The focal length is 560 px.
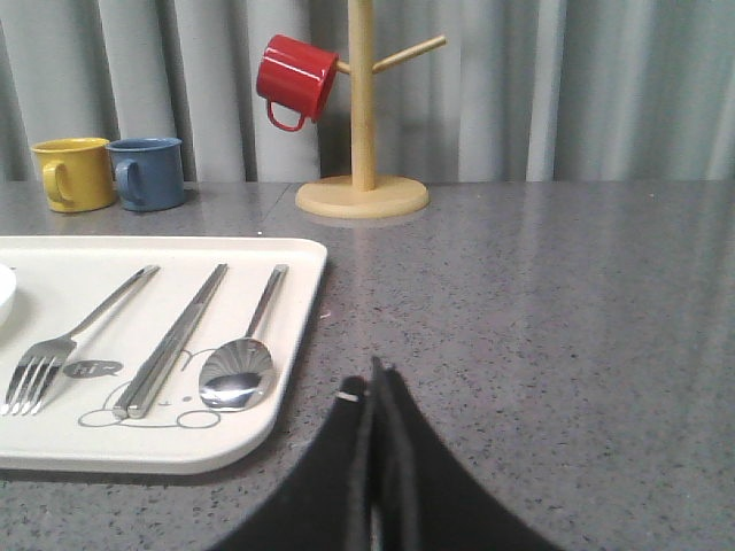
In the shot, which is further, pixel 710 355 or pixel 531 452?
pixel 710 355

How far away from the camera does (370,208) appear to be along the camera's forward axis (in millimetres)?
576

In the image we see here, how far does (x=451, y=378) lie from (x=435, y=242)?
0.706 ft

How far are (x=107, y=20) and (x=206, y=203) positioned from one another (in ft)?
0.816

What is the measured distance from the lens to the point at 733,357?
31.7 cm

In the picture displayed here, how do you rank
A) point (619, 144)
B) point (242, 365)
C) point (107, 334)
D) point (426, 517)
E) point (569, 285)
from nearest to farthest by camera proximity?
point (426, 517), point (242, 365), point (107, 334), point (569, 285), point (619, 144)

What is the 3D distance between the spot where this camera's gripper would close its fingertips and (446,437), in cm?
15.3

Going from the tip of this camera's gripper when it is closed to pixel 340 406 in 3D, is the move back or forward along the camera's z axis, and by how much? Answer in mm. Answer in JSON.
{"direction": "back", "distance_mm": 19}

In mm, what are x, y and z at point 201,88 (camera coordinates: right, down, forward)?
(-195, -208, 681)

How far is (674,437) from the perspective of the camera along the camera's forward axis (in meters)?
0.256

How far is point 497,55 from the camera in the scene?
651 millimetres

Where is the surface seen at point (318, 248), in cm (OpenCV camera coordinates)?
(-3.7, -1.1, 45.6)

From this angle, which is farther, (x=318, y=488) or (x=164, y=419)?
(x=164, y=419)

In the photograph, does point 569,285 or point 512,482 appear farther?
point 569,285

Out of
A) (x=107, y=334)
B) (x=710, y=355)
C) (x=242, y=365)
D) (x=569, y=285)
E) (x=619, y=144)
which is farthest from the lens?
(x=619, y=144)

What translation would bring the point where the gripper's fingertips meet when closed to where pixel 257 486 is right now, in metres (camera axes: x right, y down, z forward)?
(-0.046, 0.060, 0.116)

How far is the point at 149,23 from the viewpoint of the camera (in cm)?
67.6

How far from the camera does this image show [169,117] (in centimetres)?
71.3

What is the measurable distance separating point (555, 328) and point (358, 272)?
0.511 ft

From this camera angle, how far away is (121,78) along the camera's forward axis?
0.687m

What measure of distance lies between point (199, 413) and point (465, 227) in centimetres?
33.7

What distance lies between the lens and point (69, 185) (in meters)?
0.604

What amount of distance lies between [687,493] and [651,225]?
0.366 metres

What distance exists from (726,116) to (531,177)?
22.8cm

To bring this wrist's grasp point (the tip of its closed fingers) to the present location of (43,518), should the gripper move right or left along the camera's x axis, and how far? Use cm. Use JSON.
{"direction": "left", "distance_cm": 12.6}

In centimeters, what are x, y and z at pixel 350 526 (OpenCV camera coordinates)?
(-0.1, 3.0, 6.5)

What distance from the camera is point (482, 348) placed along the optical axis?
33.1cm
